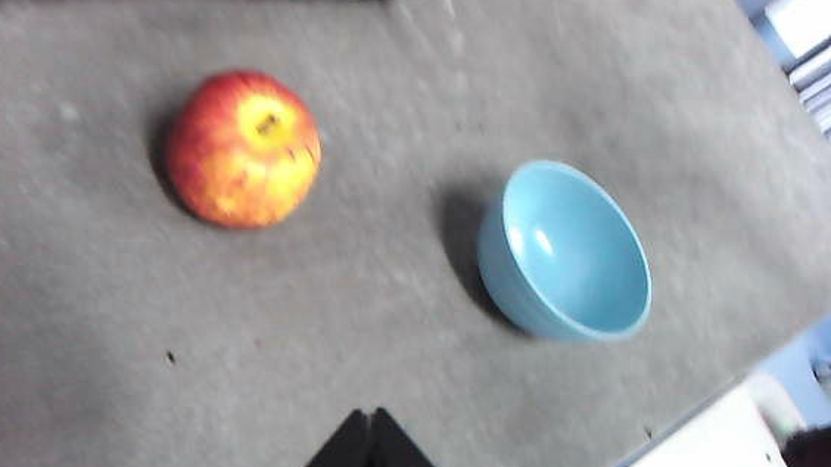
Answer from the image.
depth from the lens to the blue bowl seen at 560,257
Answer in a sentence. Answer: The range from the camera to the blue bowl seen at 560,257 is 47.8cm.
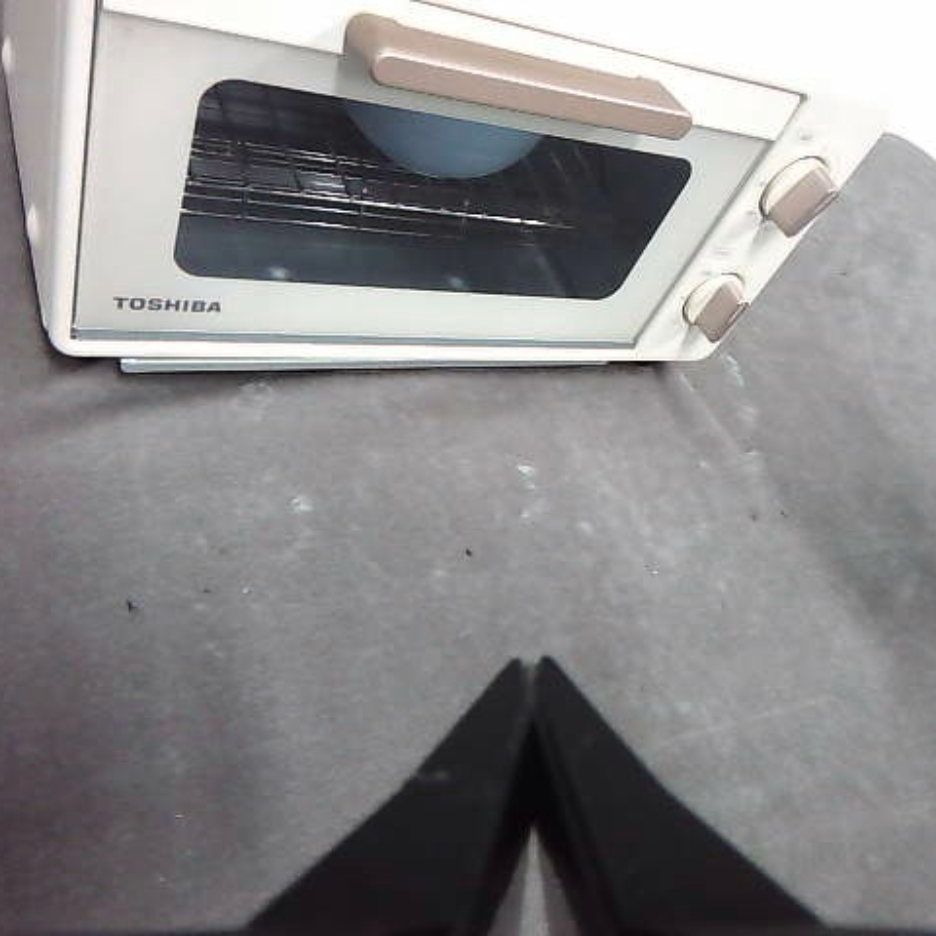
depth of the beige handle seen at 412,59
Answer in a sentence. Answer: The range from the camera to the beige handle seen at 412,59 is 28.8cm.
